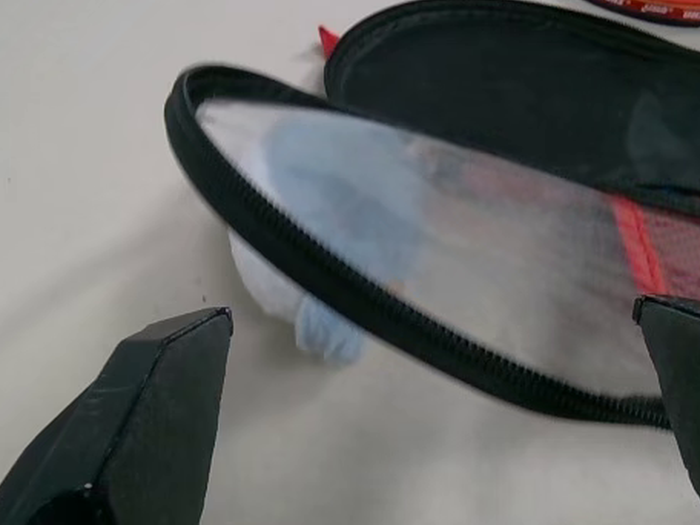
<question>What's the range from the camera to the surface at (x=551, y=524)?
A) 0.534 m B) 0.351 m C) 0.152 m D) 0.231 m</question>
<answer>C</answer>
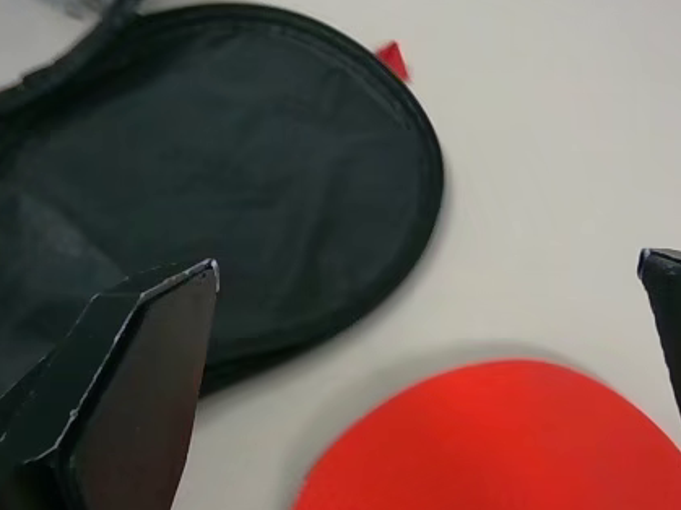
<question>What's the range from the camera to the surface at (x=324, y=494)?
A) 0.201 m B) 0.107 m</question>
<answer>A</answer>
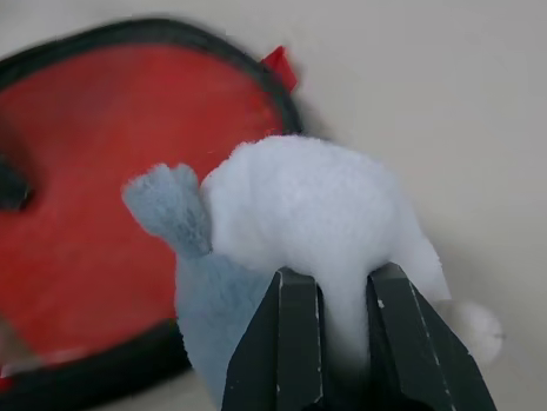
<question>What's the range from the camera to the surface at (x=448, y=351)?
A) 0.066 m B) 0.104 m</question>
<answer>A</answer>
